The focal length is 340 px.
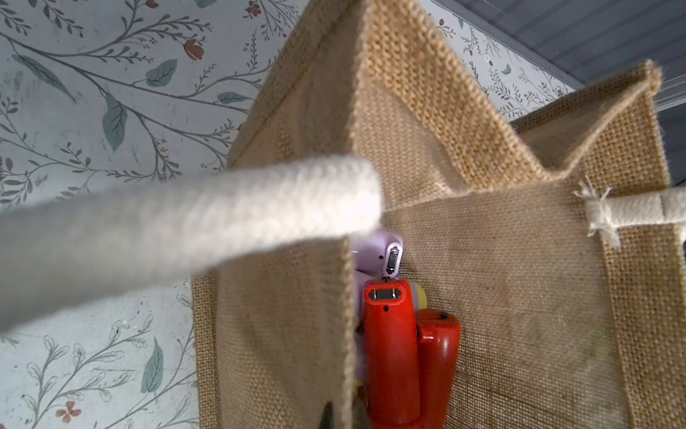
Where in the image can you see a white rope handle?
(151, 233)

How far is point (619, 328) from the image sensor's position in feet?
0.572

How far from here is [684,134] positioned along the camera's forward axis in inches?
25.61

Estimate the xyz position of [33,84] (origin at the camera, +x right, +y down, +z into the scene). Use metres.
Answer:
(-0.215, -0.084, 0.234)

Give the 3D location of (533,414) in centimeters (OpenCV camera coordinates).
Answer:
(11.9, 11.7, 20.7)

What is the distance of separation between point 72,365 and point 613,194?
338 millimetres

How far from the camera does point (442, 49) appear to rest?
0.088 metres

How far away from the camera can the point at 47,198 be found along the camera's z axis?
22.9cm

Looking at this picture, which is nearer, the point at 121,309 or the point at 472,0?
the point at 121,309

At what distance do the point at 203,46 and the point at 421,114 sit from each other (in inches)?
10.36

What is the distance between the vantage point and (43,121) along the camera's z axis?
234 millimetres

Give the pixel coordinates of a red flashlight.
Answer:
(391, 360)

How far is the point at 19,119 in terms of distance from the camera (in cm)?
22.8

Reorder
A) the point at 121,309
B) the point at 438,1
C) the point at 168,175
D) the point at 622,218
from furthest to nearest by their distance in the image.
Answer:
1. the point at 438,1
2. the point at 168,175
3. the point at 121,309
4. the point at 622,218

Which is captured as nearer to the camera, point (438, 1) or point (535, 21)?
point (438, 1)

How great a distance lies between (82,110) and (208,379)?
0.207 meters

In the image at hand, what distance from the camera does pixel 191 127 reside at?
0.931ft

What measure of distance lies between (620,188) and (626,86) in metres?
0.046

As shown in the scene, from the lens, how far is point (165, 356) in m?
0.250
